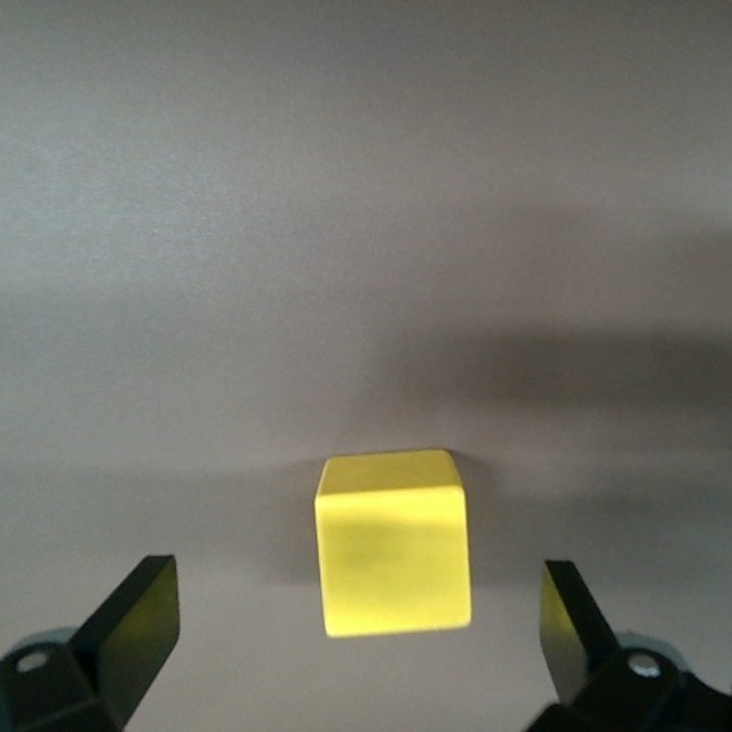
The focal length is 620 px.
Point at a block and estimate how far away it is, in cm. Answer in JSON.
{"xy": [391, 540], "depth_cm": 20.7}
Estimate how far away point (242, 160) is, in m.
0.241
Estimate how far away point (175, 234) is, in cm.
24.3
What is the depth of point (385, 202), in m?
0.245
